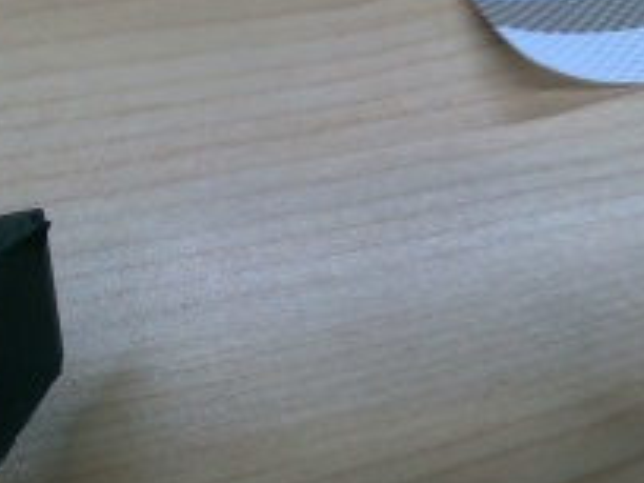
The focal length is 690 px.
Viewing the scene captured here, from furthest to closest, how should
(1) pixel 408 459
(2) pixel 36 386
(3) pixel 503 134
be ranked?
(3) pixel 503 134, (1) pixel 408 459, (2) pixel 36 386

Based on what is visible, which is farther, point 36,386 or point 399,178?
point 399,178

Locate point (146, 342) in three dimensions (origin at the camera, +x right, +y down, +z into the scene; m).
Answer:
(-0.028, 0.016, 0.110)

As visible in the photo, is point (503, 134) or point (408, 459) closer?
point (408, 459)

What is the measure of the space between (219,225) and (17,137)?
0.138 ft

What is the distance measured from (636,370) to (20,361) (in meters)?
0.090

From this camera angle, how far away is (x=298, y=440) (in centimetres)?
10.5

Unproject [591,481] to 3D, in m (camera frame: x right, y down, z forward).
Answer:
(0.040, 0.035, 0.103)

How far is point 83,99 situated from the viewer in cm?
12.9

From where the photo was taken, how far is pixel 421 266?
0.383 ft

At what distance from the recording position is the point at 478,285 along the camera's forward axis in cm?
11.6

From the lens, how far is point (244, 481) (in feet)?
0.335

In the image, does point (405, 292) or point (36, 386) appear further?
point (405, 292)

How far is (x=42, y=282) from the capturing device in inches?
3.25

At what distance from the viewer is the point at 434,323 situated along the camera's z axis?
11.3cm

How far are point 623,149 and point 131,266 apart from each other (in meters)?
0.092

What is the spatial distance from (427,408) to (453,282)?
22 mm

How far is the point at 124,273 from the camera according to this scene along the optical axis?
11.5 centimetres

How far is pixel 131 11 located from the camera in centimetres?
13.8

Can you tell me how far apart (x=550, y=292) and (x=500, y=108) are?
37mm

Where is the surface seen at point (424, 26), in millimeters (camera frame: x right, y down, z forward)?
(21, -44, 139)

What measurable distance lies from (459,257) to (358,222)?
18mm

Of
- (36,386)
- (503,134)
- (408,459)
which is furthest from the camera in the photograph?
(503,134)
